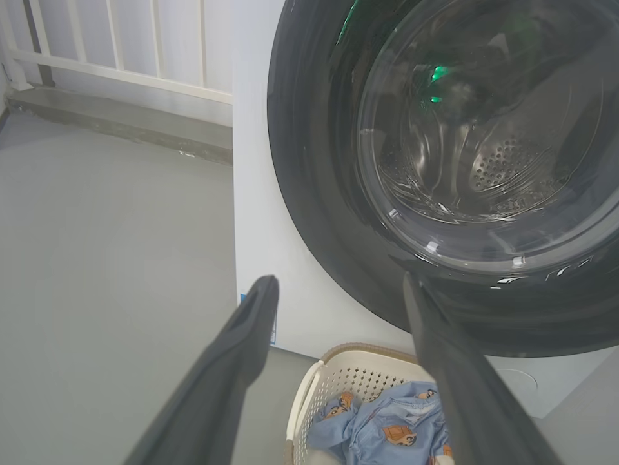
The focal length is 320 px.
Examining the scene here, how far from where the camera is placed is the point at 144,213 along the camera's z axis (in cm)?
91.6

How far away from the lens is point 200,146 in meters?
1.160

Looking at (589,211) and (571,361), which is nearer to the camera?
(589,211)

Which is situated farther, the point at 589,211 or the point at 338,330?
the point at 338,330

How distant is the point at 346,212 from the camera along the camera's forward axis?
379mm

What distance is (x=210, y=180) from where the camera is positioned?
1.097 metres

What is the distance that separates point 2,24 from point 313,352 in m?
1.478

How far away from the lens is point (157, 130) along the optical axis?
46.09 inches

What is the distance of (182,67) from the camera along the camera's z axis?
3.578 ft

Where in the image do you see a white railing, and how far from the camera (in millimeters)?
(112, 38), 1078 millimeters

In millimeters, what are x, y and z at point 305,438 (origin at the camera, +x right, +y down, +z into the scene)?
(-5, 275, 433)

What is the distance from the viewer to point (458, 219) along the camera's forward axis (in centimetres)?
39.2

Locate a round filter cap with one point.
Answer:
(516, 380)

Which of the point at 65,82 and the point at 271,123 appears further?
the point at 65,82

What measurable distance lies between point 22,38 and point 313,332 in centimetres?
145.1

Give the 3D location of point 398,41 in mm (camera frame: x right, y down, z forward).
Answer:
(85, -184, 294)

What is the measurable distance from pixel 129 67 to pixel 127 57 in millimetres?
31

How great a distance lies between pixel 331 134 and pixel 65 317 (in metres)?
0.606

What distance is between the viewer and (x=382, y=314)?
1.412 ft

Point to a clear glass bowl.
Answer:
(516, 129)
